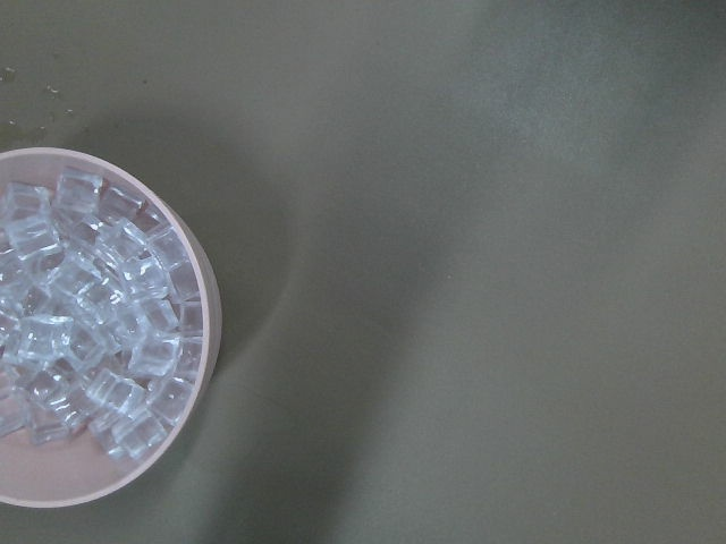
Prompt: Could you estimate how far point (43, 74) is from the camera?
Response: Around 39.3 centimeters

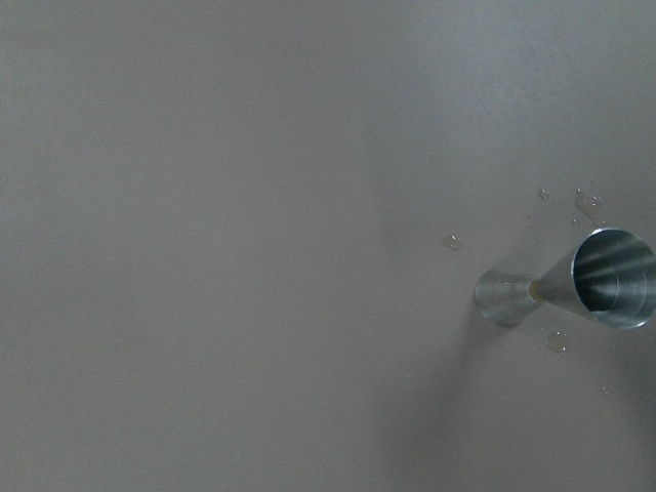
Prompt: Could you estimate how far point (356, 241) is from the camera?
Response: Around 32.8 centimeters

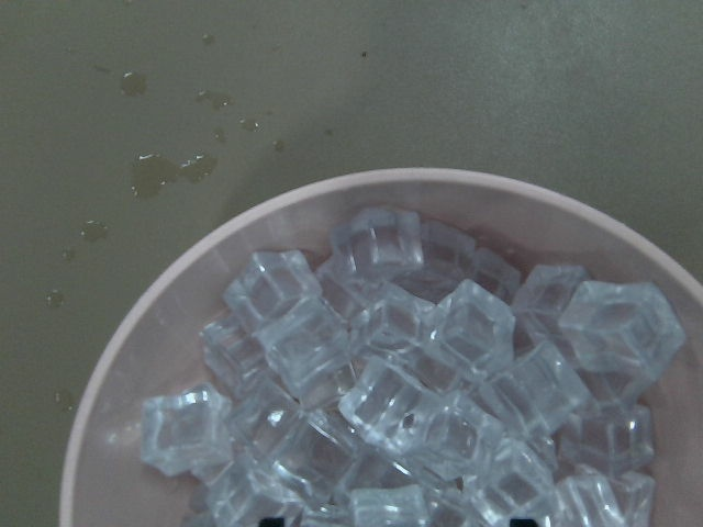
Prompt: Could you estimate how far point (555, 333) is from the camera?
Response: Around 15.9 centimeters

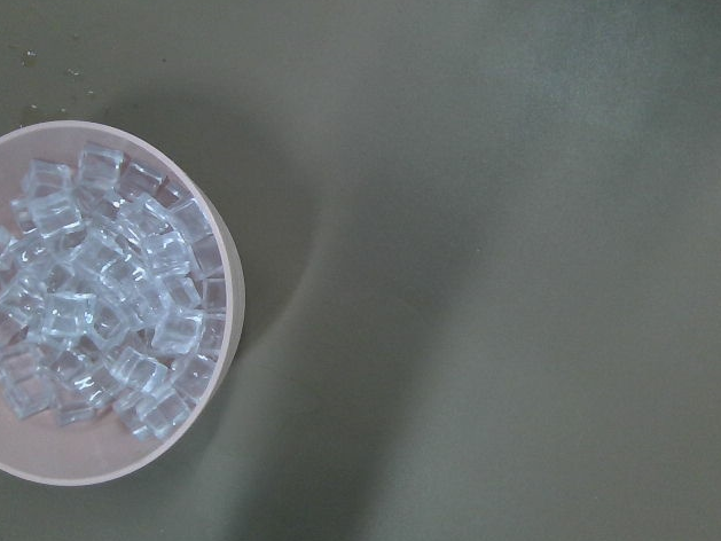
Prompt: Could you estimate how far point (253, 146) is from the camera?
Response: Around 37.2 centimeters

